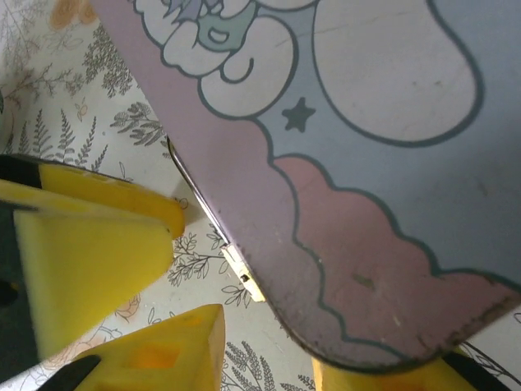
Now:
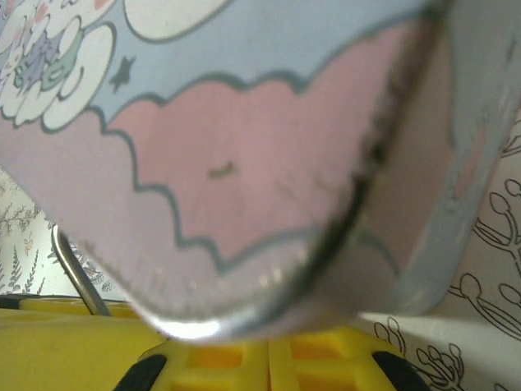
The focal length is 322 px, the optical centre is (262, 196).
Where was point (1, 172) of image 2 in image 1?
[30, 25]
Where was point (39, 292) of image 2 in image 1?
[100, 160]
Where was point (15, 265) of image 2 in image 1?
[65, 129]
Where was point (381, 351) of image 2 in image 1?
on the gripper
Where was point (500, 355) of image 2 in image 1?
out of view
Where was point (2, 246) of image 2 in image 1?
[44, 107]
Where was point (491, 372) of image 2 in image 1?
out of view
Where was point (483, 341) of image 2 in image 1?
out of view
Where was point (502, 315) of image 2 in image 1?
out of view
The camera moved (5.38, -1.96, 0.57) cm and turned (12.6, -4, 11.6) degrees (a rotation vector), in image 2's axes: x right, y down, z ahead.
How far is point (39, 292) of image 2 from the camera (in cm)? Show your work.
Same point in image 1: (100, 160)
Lens distortion: small
With the camera's turn undone = (100, 160) rotated by (-12.6, 4, -11.6) degrees = (129, 261)
Disparity in x = 129 − 39 = 90 px
Pixels from centre = 129 − 262 = -133 px
Depth = (focal length × move right − pixels from centre × move ahead) ÷ disparity = (322 × 5.38 − (-133) × 0.57) ÷ 90 = (1732.36 − (-75.81)) ÷ 90 = 1808.17 ÷ 90 = 20.1 cm
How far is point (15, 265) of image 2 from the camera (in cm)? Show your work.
Same point in image 1: (65, 129)
Lens distortion: small
With the camera's turn undone = (65, 129) rotated by (-12.6, 4, -11.6) degrees = (94, 238)
Disparity in x = 94 − 15 = 79 px
Pixels from centre = 94 − 262 = -168 px
Depth = (focal length × move right − pixels from centre × move ahead) ÷ disparity = (322 × 5.38 − (-168) × 0.57) ÷ 79 = (1732.36 − (-95.76)) ÷ 79 = 1828.12 ÷ 79 = 23.1 cm
